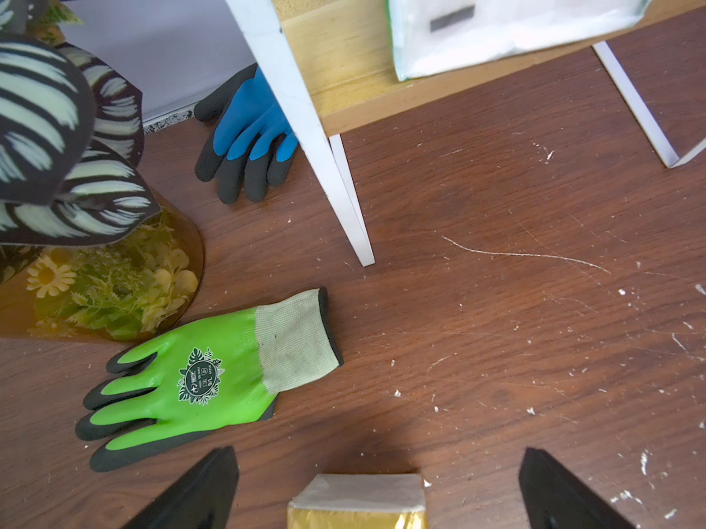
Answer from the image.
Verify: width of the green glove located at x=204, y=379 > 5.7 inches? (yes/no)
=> no
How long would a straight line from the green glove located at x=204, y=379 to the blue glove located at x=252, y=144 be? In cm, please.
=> 22 centimeters
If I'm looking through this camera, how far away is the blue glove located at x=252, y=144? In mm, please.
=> 303 millimeters
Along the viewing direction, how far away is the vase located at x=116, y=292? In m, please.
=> 0.23 meters
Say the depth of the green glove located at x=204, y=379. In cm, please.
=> 26 centimeters
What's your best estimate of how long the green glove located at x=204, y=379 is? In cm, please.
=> 23 centimeters
